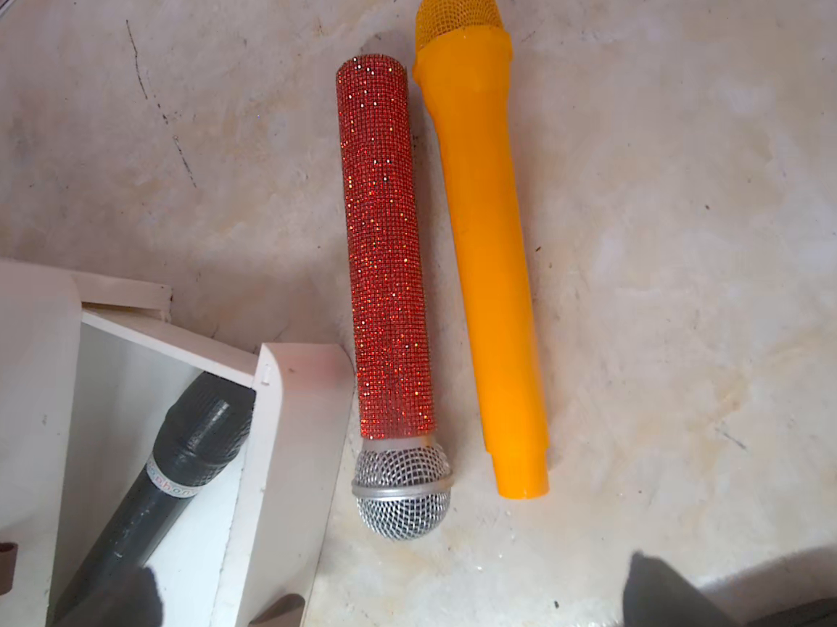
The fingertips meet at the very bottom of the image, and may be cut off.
Quick one: depth of the drawer at x=288, y=429 in mm?
Answer: 241 mm
Distance from the jaw tips to the microphone at x=175, y=489 along the approach axis in mm?
Answer: 152 mm
Q: lateral offset of the drawer at x=288, y=429 from the end effector's fingertips. (in mm)
Answer: Left by 50 mm
